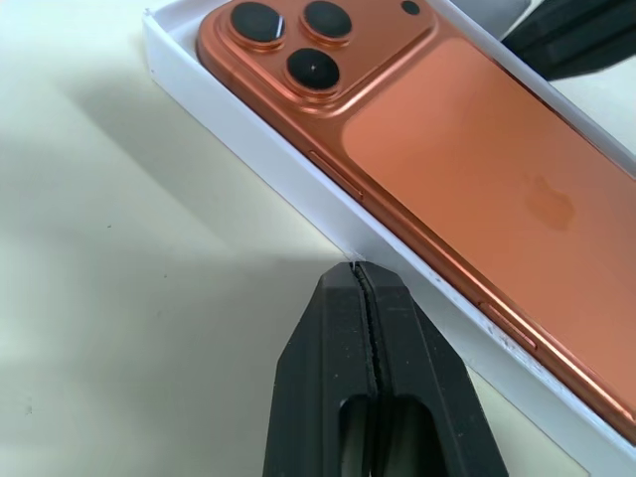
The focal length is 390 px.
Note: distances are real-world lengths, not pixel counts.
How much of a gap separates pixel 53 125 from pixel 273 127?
0.06 m

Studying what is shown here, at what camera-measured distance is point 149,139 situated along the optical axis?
0.361ft

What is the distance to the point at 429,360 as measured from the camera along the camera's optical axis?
0.06 metres

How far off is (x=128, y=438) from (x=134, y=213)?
0.05 m

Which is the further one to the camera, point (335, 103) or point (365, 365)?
point (335, 103)

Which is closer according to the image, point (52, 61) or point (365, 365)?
point (365, 365)

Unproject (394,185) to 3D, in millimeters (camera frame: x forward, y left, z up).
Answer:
(90, -17, 12)

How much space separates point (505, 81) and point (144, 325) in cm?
12.3

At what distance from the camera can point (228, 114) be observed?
10.0 centimetres

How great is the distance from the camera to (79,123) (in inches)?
4.24

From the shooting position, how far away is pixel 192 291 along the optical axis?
0.10 m

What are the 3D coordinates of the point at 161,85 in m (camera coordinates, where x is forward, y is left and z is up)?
(0.113, 0.045, 0.045)

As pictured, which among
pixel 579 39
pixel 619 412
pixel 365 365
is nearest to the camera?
pixel 365 365

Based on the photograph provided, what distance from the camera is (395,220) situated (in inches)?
3.52

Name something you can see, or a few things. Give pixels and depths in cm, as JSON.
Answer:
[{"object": "white box", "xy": [249, 149], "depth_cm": 10.4}]

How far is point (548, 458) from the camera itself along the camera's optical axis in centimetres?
10.4

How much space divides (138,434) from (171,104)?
87 millimetres

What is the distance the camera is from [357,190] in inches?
3.56
